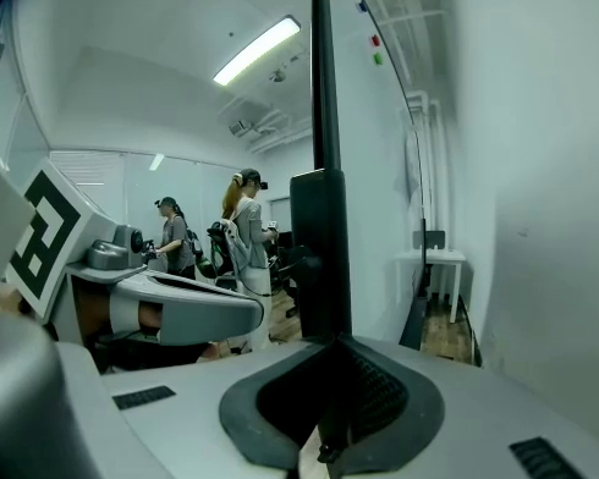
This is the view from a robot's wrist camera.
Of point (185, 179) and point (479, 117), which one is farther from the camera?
point (185, 179)
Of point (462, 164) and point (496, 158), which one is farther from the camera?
point (462, 164)
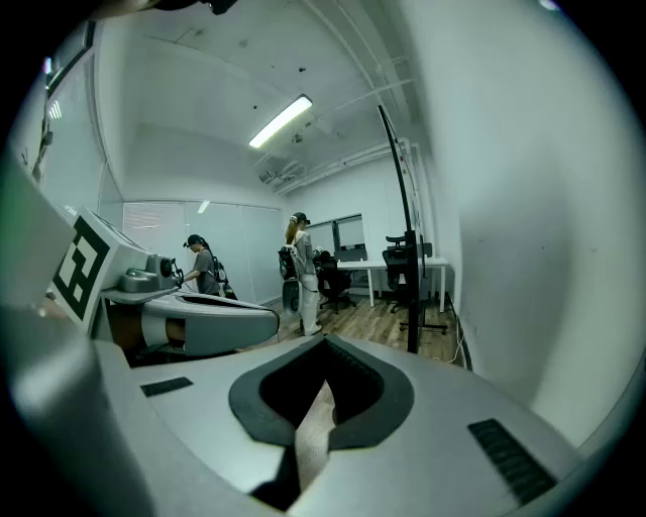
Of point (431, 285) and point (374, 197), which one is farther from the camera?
point (374, 197)
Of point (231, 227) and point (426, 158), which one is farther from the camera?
point (231, 227)
